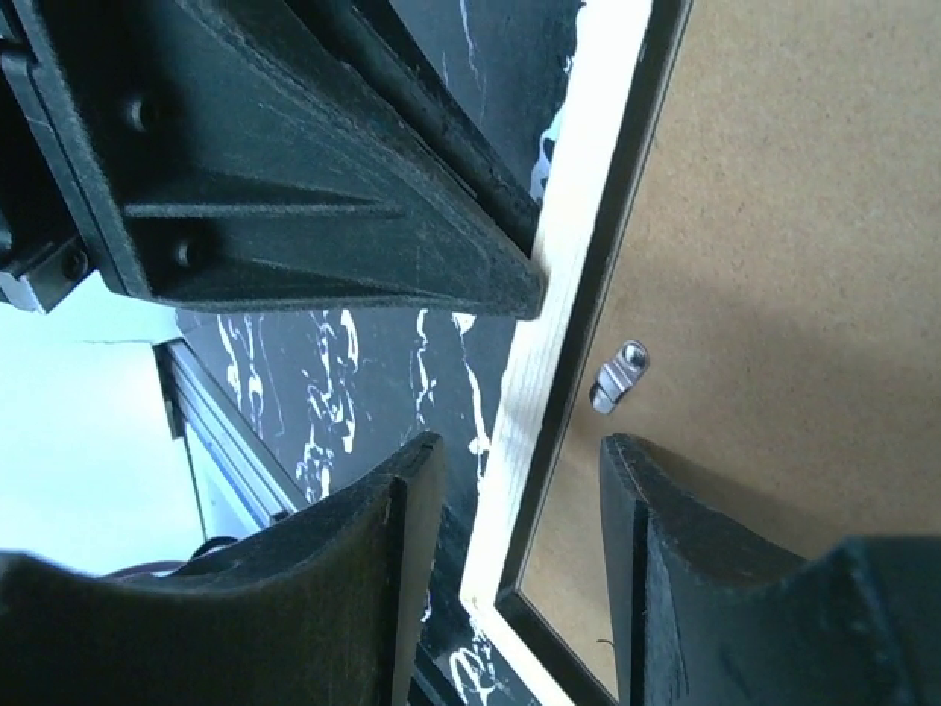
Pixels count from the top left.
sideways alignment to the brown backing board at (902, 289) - right by 6.0 centimetres
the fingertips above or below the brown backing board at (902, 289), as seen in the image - below
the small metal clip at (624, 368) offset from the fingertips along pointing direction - 1.1 centimetres
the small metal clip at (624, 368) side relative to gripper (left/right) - right
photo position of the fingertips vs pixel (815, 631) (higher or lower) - higher
